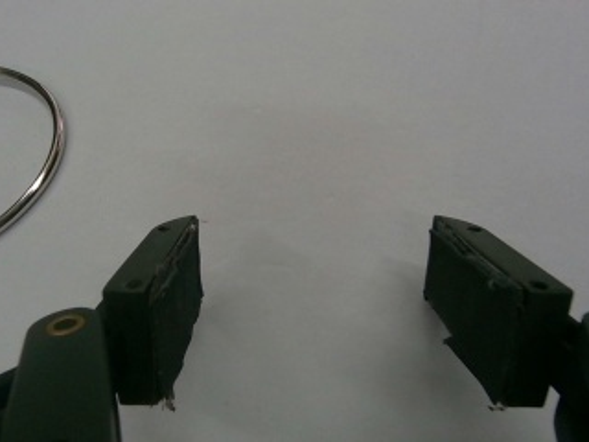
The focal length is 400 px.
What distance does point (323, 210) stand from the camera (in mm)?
128

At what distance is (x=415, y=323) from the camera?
11.1 centimetres

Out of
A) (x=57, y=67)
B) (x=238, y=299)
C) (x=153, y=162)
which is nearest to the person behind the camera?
(x=238, y=299)

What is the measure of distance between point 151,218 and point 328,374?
7.1cm

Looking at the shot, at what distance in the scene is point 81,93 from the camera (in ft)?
0.496

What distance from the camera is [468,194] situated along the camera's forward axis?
13.1cm

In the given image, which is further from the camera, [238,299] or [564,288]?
[238,299]

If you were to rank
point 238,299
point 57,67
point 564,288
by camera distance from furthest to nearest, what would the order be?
point 57,67
point 238,299
point 564,288

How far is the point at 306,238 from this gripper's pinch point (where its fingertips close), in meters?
0.011

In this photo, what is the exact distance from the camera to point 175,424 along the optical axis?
98mm

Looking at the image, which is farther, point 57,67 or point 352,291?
point 57,67

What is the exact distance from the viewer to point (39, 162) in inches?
5.33

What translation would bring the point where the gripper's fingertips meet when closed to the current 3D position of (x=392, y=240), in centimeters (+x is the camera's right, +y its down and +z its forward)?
(2.5, -0.1, 1.0)

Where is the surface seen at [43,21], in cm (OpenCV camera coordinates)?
(-11.1, -8.9, 17.1)

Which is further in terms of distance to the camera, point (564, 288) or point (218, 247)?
point (218, 247)

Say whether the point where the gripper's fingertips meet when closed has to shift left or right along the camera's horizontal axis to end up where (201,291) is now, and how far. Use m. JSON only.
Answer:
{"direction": "left", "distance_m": 0.031}

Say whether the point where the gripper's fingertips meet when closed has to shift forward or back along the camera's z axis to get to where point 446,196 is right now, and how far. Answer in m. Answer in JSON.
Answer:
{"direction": "forward", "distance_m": 0.018}

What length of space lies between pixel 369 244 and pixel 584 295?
0.062 m

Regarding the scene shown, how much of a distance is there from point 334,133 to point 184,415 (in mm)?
100

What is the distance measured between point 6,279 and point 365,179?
0.115m

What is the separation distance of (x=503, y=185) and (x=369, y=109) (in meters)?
0.052

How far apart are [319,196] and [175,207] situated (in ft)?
0.152

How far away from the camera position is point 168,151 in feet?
0.452

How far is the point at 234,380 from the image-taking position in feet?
0.340

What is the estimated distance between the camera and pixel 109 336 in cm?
6.5

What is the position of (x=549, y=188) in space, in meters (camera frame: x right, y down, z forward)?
(0.083, -0.010, 0.133)

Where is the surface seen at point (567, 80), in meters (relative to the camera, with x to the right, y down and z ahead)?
(0.104, -0.054, 0.156)
